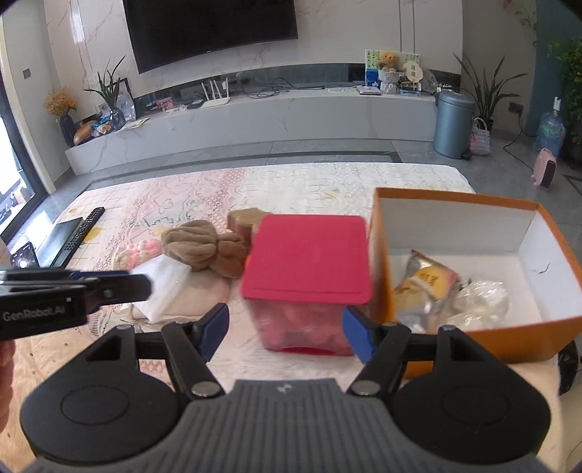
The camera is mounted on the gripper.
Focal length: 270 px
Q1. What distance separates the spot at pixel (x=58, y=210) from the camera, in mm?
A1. 1635 mm

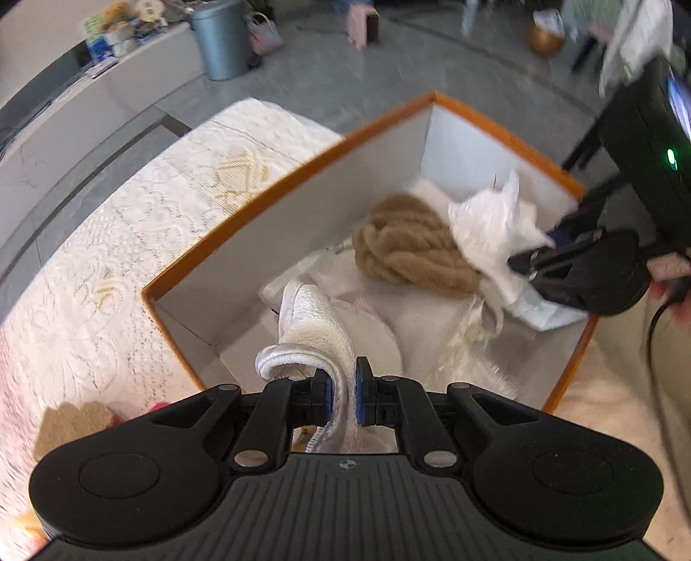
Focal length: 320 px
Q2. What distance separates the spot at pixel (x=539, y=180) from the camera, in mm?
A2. 244 mm

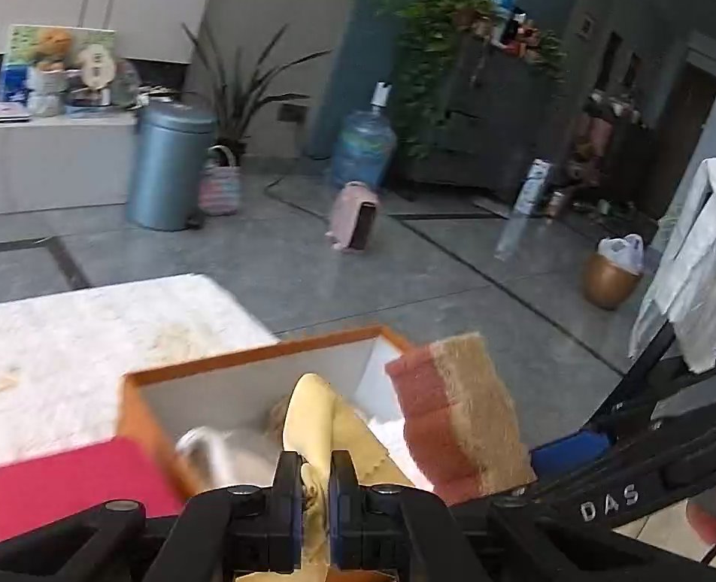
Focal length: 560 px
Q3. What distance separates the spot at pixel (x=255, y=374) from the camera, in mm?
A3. 483 mm

